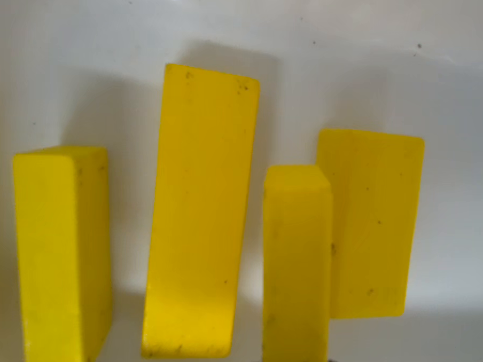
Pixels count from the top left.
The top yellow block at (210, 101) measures 28 mm across.
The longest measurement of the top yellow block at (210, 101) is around 86 mm.
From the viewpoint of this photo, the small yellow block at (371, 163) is 112 mm away.
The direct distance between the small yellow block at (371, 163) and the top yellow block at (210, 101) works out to 52 mm.
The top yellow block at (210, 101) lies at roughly 110 mm from the camera.
